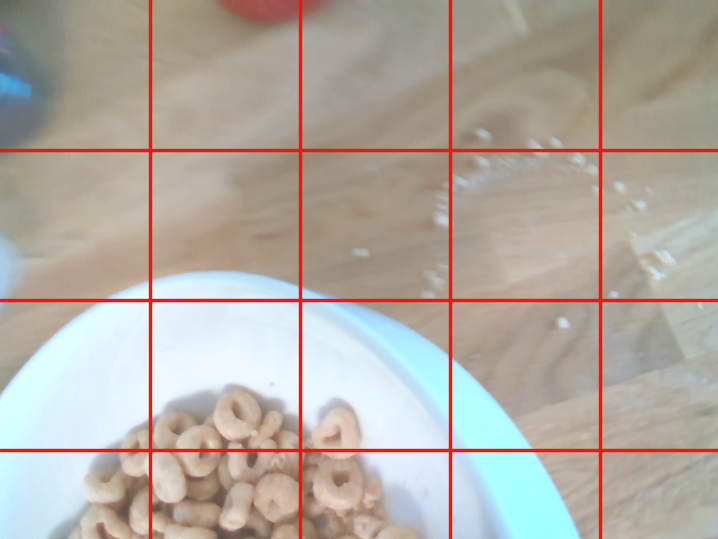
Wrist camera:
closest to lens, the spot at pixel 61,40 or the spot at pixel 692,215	the spot at pixel 692,215
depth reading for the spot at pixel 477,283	28.3 cm
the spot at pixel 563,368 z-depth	27.0 cm
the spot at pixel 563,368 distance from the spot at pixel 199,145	19.2 cm
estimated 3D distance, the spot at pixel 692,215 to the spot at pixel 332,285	14.8 cm
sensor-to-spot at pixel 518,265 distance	28.0 cm
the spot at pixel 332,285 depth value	29.5 cm
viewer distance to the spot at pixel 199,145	32.3 cm
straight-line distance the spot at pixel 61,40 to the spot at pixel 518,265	25.8 cm
